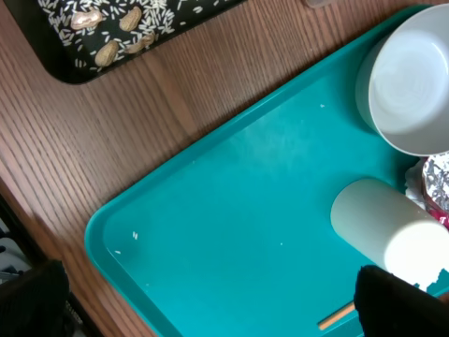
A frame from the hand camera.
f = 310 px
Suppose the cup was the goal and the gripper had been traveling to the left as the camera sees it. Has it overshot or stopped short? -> Overshot.
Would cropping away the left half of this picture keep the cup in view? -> Yes.
